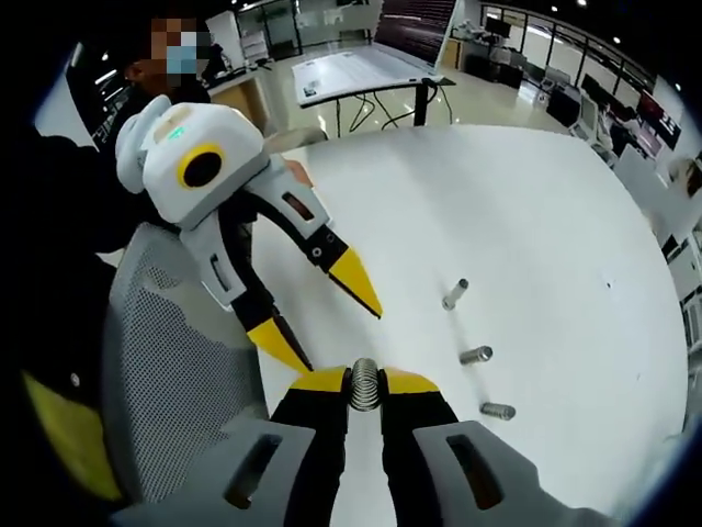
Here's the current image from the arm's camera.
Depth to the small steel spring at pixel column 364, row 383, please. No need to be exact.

10 cm

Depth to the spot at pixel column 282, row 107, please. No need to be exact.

199 cm

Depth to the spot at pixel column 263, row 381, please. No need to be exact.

23 cm

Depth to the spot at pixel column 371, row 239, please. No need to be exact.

31 cm

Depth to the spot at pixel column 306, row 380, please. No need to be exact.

9 cm

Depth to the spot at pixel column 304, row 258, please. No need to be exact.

31 cm

